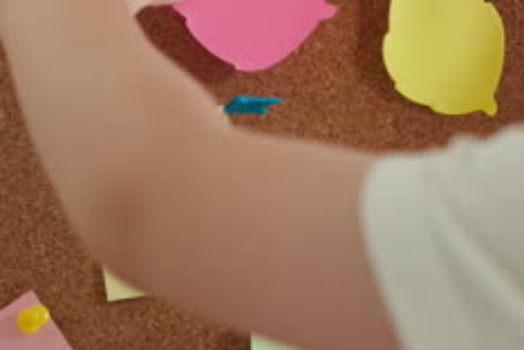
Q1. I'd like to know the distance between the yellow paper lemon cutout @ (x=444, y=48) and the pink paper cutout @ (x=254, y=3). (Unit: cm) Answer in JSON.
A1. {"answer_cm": 9.4}

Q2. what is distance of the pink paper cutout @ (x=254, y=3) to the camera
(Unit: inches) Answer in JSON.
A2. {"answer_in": 29.1}

